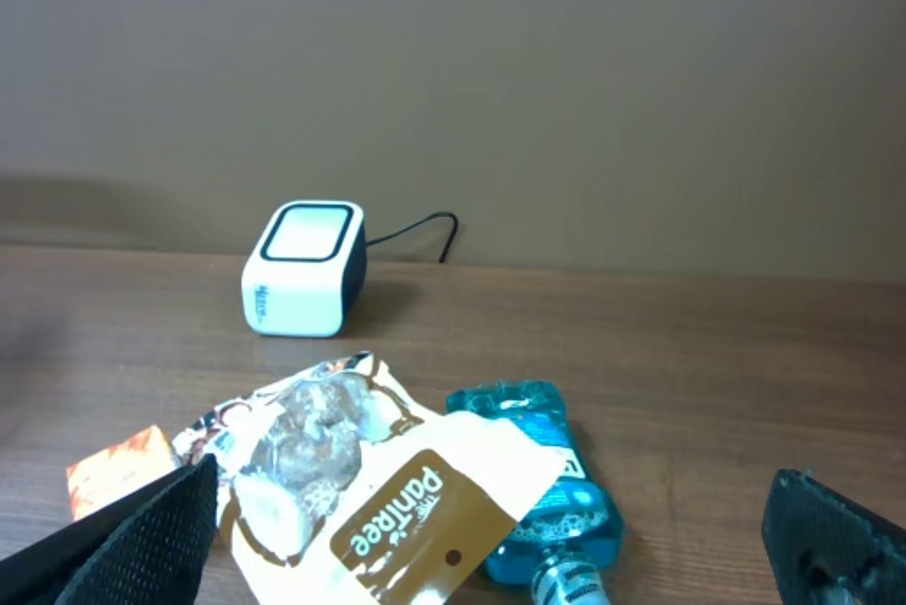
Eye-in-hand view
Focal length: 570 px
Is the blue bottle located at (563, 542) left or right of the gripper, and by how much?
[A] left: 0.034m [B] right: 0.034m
[B] right: 0.034m
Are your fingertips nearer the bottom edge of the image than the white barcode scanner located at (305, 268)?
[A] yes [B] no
[A] yes
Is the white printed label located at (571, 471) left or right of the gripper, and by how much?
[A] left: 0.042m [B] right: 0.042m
[B] right: 0.042m
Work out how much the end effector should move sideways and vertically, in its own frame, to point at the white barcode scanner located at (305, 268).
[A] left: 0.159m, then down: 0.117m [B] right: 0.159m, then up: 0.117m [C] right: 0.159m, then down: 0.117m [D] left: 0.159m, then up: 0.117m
[A] left: 0.159m, then down: 0.117m
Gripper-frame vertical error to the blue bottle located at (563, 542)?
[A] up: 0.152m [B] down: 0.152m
[B] down: 0.152m
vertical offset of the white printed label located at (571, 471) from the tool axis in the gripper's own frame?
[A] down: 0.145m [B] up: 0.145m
[A] down: 0.145m
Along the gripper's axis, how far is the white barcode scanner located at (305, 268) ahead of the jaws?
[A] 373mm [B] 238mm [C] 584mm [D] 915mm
[A] 373mm
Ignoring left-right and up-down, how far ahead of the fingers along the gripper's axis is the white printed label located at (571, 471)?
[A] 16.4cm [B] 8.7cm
[A] 16.4cm
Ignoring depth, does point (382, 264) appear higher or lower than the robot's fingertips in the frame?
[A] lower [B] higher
[B] higher
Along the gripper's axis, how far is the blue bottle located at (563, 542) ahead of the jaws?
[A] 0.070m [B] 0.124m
[B] 0.124m
